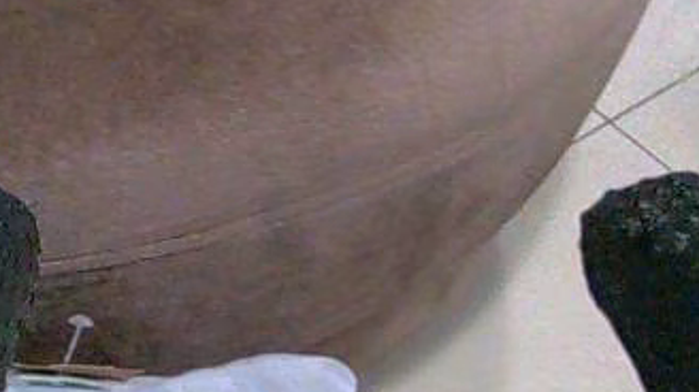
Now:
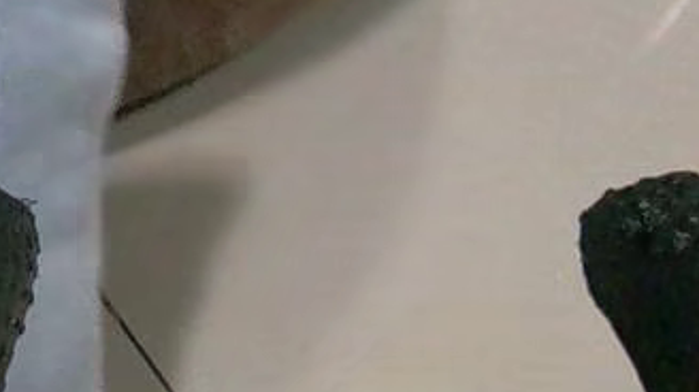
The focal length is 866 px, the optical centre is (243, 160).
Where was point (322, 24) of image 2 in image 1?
[405, 343]
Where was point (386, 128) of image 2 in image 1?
out of view
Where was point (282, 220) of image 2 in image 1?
out of view
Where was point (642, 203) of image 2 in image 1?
on the gripper
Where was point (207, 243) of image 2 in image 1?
out of view
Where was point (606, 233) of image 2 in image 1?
on the gripper
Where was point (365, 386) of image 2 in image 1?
out of view
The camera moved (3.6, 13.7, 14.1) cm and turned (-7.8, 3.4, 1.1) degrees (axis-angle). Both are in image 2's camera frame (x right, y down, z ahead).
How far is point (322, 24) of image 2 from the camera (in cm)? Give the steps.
Same point in image 1: (405, 343)
Lens distortion: small
Without the rotation = (405, 343) rotated by (7.8, -3.4, -1.1) degrees = (352, 219)
Disparity in y = 219 - 24 = 195 px
Pixels from centre = 219 - 160 = 59 px
Depth = (focal length * move down - pixels from centre * move ahead) / disparity = (866 * 13.7 - 59 * 14.1) / 195 = (11864.2 - 831.9) / 195 = 11032.3 / 195 = 56.6 cm
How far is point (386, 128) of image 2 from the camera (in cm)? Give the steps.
Same point in image 1: out of view, so can't triangulate
Estimated depth ~ 53.4 cm
